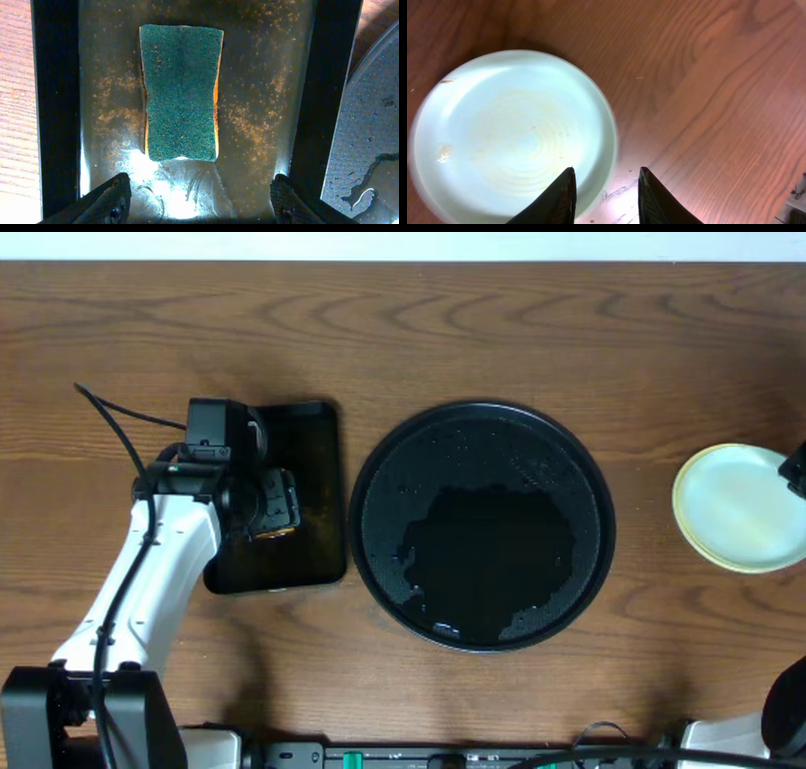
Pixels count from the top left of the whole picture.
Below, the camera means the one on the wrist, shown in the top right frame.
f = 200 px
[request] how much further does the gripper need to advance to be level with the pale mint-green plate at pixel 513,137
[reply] About 0.119m.
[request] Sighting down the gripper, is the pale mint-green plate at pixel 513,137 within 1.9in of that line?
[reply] No.
